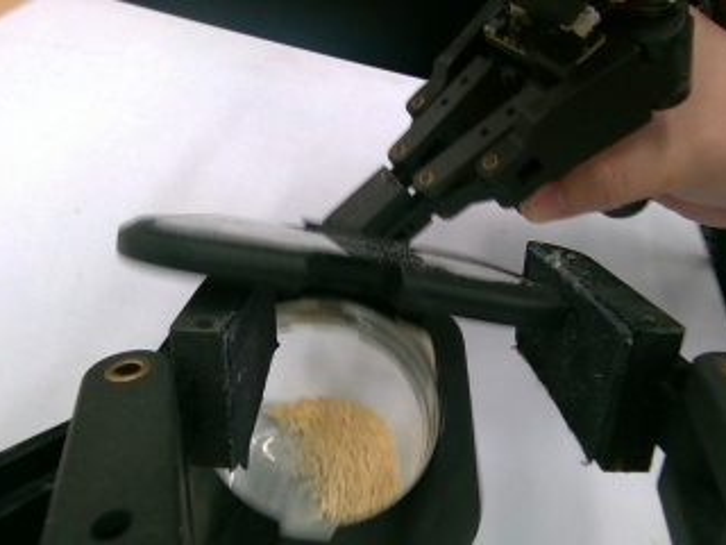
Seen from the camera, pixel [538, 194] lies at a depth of 17.8 centimetres.
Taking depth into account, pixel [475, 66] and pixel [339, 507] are 16.6 centimetres apart.
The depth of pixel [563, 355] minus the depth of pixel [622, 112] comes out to -5.8 centimetres.
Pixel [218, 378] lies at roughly 7.3 centimetres from the camera.
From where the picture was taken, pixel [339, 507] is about 17.7 centimetres away.
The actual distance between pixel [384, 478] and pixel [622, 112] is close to 14.8 centimetres.
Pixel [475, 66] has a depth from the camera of 17.8 centimetres.
